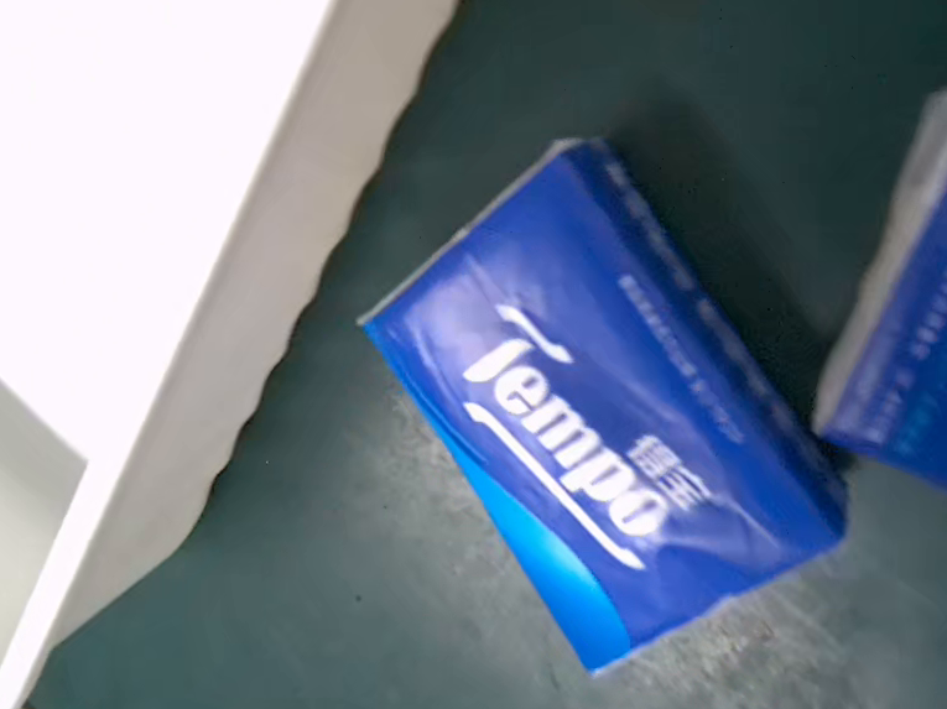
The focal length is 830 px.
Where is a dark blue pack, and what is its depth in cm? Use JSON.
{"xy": [604, 410], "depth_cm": 14.4}
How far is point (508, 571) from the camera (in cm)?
18.6
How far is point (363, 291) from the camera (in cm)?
19.0
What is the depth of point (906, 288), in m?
0.123
